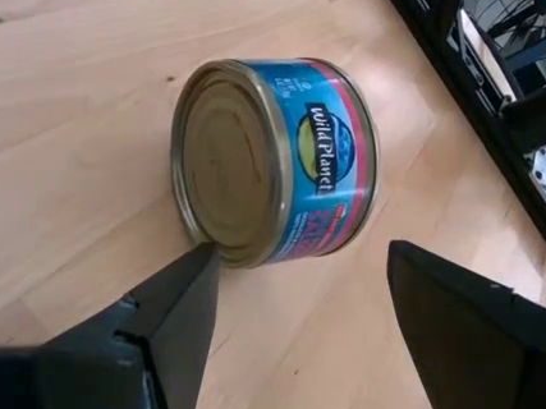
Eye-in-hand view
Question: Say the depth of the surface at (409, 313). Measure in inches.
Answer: 3.7 in.

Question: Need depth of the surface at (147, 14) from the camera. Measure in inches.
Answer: 8.5 in.

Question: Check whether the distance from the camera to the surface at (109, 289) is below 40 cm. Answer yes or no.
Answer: Yes.

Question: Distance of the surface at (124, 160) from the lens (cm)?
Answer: 18.1 cm.

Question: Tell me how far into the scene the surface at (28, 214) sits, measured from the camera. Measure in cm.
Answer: 15.0 cm.

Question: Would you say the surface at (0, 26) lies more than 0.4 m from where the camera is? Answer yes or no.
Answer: No.

